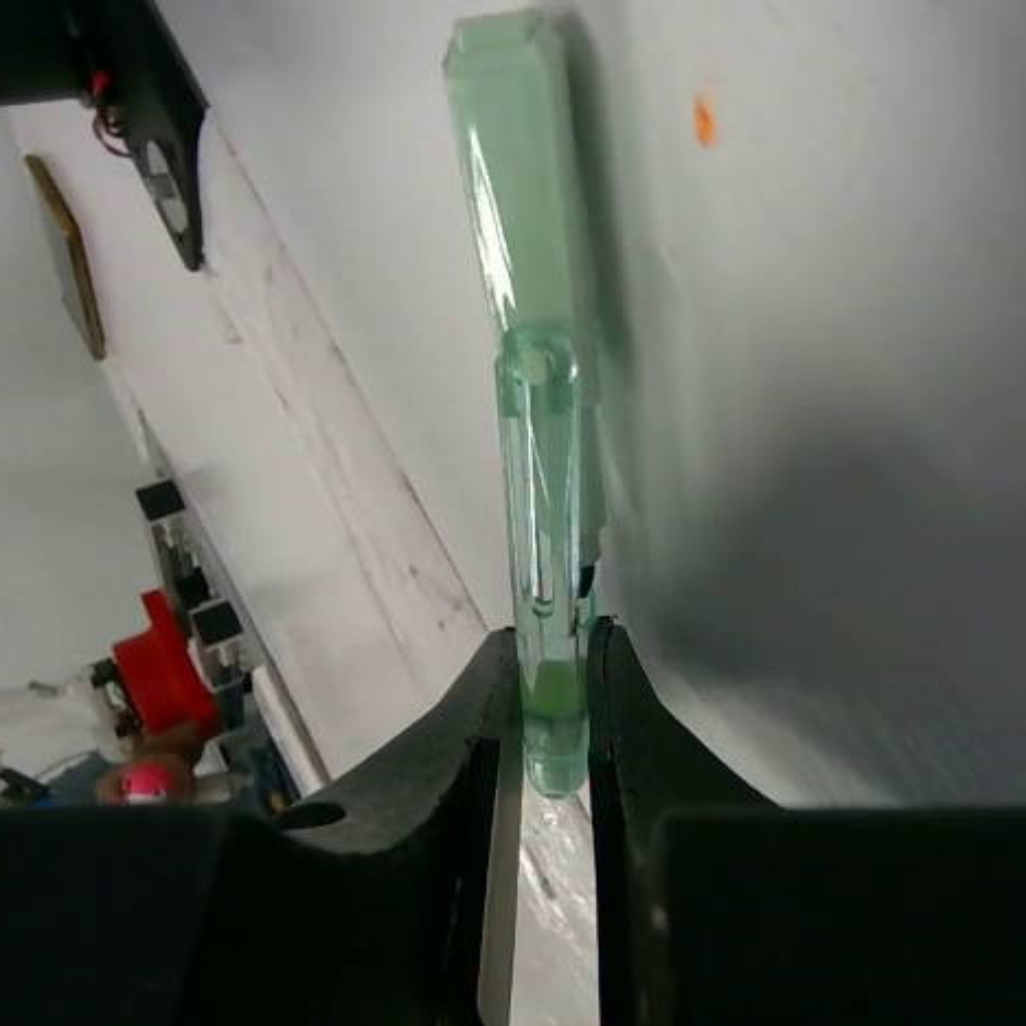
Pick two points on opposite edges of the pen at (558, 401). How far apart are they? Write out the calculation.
Real size ≈ 1.4 cm
Edges: (498, 408), (598, 397)
Size in pixels = sqrt((598 - 498)^2 + (408 - 397)^2) = 101 px
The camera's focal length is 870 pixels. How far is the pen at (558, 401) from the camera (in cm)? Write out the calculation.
Depth = focal length * real size / size in pixels = 870 * 1.4 / 101 = 12.1 cm
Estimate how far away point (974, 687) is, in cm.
9.5
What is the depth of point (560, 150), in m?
0.109
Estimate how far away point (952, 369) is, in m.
0.082
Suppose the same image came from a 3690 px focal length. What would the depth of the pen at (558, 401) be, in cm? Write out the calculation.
Depth = focal length * real size / size in pixels = 3690 * 1.4 / 101 = 51.1 cm
